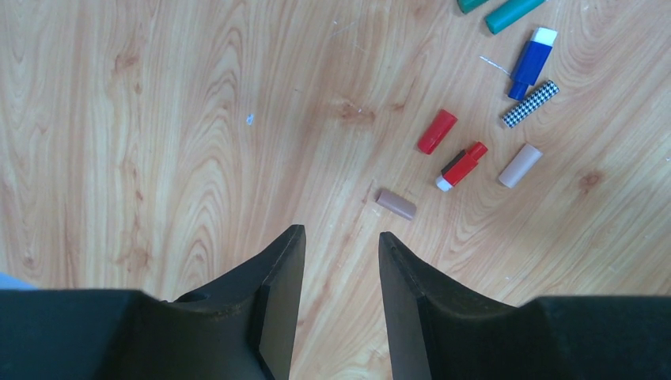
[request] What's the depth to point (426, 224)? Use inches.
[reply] ~10.5 inches.
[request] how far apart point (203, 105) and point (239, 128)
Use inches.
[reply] ~1.3 inches.
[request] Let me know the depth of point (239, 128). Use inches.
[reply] ~10.4 inches.
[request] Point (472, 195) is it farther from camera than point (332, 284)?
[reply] Nope.
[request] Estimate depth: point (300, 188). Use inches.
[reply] ~10.8 inches.
